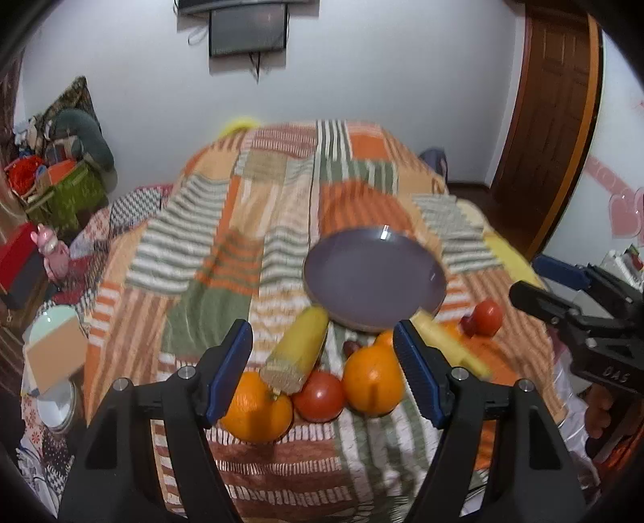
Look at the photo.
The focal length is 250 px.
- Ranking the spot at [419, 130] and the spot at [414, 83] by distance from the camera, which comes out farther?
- The spot at [419, 130] is further away.
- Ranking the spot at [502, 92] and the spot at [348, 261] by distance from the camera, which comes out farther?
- The spot at [502, 92] is further away.
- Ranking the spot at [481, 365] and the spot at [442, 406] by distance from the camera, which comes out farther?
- The spot at [481, 365] is further away.
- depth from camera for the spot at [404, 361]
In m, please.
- Roughly 0.094 meters from the viewpoint.
